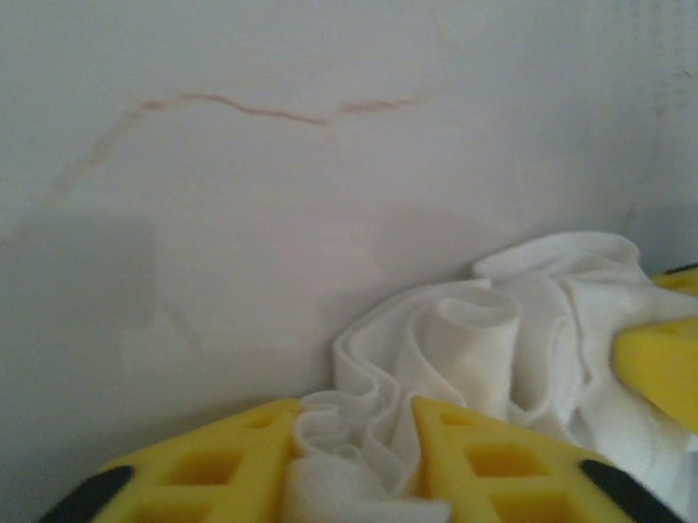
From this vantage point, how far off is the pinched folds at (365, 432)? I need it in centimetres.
Roughly 8.4 centimeters.
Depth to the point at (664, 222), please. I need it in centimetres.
Roughly 19.9 centimeters.
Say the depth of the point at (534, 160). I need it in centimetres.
Roughly 14.6 centimeters.
